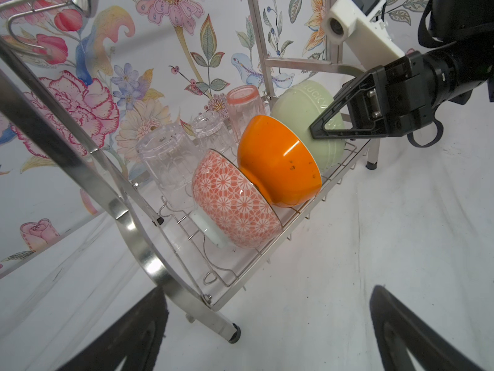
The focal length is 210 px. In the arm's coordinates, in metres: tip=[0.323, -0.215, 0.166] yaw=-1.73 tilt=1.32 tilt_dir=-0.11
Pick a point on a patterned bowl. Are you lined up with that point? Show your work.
Patterned bowl: at (227, 196)
Going straight down, the gripper lands at: (300, 368)
Offset right in the picture ≈ -0.039 m
Offset up in the picture ≈ 0.092 m
Picture right, in the arm's axes = (cos(yaw), sin(yaw)) = (cos(-1.73), sin(-1.73)) = (-0.159, -0.987)
Picture up, in the arm's axes = (-sin(yaw), cos(yaw)) = (0.987, -0.159)
Move = offset right · picture right + offset up · picture up = -0.039 · (-0.159, -0.987) + 0.092 · (0.987, -0.159) = (0.097, 0.024) m
Goal = tip + move = (0.323, -0.215) + (0.097, 0.024) = (0.420, -0.191) m
Distance to move = √(0.097² + 0.024²) = 0.100 m
Lined up (within 0.02 m)? 0.100 ≥ 0.02, so no
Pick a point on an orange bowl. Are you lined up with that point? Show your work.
Orange bowl: at (274, 159)
Going straight down, the gripper lands at: (300, 368)
Offset right in the picture ≈ 0.004 m
Offset up in the picture ≈ 0.132 m
Picture right, in the arm's axes = (cos(yaw), sin(yaw)) = (cos(-1.73), sin(-1.73)) = (-0.159, -0.987)
Picture up, in the arm's axes = (-sin(yaw), cos(yaw)) = (0.987, -0.159)
Move = offset right · picture right + offset up · picture up = 0.004 · (-0.159, -0.987) + 0.132 · (0.987, -0.159) = (0.130, -0.025) m
Goal = tip + move = (0.323, -0.215) + (0.130, -0.025) = (0.453, -0.240) m
Distance to move = √(0.130² + (-0.025)²) = 0.132 m
Lined up (within 0.02 m)? 0.132 ≥ 0.02, so no
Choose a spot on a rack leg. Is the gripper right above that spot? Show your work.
Rack leg: at (371, 153)
Going straight down, the gripper lands at: (300, 368)
Offset right in the picture ≈ 0.149 m
Offset up in the picture ≈ 0.240 m
Picture right, in the arm's axes = (cos(yaw), sin(yaw)) = (cos(-1.73), sin(-1.73)) = (-0.159, -0.987)
Picture up, in the arm's axes = (-sin(yaw), cos(yaw)) = (0.987, -0.159)
Move = offset right · picture right + offset up · picture up = 0.149 · (-0.159, -0.987) + 0.240 · (0.987, -0.159) = (0.213, -0.185) m
Goal = tip + move = (0.323, -0.215) + (0.213, -0.185) = (0.536, -0.400) m
Distance to move = √(0.213² + (-0.185)²) = 0.282 m
Lined up (within 0.02 m)? 0.282 ≥ 0.02, so no
